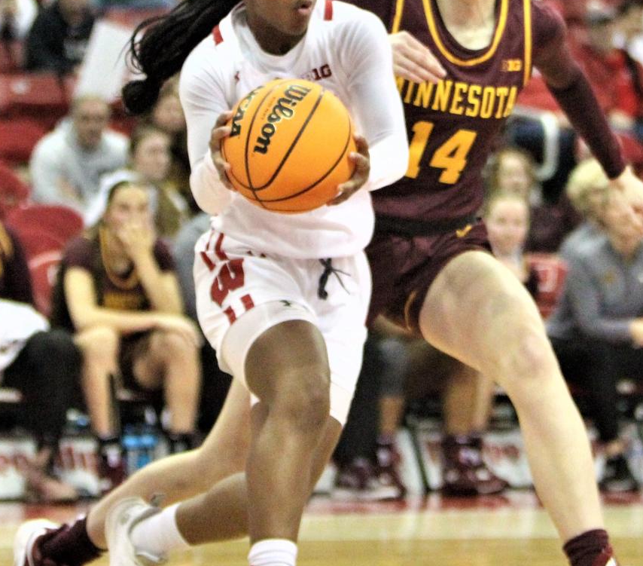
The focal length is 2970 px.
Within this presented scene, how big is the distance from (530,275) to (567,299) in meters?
0.45

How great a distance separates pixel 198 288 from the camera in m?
6.54

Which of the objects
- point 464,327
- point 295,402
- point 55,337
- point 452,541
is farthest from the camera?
point 55,337

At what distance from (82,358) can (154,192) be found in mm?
1693

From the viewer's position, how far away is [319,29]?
633 cm

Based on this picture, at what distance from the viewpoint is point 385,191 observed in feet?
24.3

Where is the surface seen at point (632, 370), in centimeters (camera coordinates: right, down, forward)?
(153, 43, 1466)

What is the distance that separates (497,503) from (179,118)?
125 inches

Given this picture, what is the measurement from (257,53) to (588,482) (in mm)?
1203

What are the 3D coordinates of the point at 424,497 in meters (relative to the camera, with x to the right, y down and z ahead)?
(0.49, 1.01, 14.06)

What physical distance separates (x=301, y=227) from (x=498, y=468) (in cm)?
866

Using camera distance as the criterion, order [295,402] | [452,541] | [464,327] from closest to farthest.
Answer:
[295,402]
[464,327]
[452,541]

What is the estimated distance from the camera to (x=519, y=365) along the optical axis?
669 centimetres

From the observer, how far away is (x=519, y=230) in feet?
47.2

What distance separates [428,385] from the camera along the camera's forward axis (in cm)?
1420

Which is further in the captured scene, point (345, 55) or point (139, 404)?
point (139, 404)

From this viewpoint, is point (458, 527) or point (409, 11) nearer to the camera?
point (409, 11)

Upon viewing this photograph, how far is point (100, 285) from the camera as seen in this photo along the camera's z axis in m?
13.5

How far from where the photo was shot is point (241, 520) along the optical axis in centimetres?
654

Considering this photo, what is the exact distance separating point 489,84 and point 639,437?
782 cm

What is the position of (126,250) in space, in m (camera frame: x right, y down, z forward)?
(-0.88, -0.15, 13.47)

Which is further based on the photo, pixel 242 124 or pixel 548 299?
pixel 548 299

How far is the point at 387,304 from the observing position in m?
7.39
